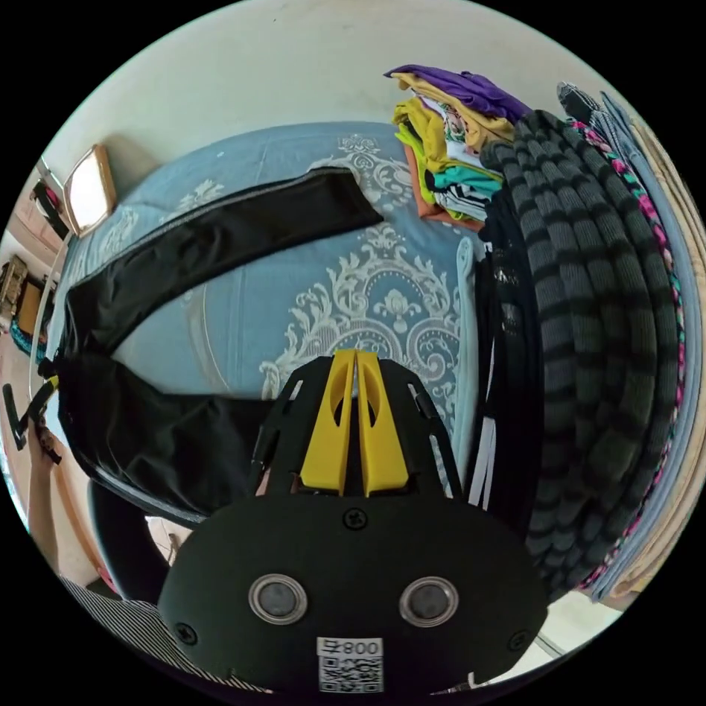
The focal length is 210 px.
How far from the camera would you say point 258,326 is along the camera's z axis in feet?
0.805

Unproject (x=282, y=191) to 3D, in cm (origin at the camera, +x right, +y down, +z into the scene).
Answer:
(-12.3, -28.1, 29.1)

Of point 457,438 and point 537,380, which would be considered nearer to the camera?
point 537,380

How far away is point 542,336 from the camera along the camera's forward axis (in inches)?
4.69

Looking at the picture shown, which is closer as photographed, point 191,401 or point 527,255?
point 527,255

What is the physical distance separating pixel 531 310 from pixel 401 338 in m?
0.146

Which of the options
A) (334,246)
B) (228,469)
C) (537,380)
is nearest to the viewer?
(537,380)

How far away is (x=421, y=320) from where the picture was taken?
25.2 centimetres

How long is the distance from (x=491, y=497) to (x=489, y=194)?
370 mm

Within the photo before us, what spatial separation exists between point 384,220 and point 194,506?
48.3cm

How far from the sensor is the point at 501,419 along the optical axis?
5.86 inches

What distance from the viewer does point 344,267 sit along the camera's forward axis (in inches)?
10.33

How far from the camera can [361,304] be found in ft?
0.833

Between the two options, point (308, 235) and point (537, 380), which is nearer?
point (537, 380)

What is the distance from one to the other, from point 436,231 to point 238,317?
0.316 metres

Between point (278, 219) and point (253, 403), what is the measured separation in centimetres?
27.0

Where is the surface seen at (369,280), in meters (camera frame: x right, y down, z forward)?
(0.020, -0.093, 0.260)

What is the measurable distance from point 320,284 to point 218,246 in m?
0.187

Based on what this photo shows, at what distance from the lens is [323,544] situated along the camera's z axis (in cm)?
3.8

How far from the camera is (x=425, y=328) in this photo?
251mm

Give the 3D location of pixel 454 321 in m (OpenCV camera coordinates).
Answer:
(0.133, -0.042, 0.255)

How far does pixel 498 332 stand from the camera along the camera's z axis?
0.520ft

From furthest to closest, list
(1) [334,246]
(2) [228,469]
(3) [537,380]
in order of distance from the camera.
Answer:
(1) [334,246] → (2) [228,469] → (3) [537,380]
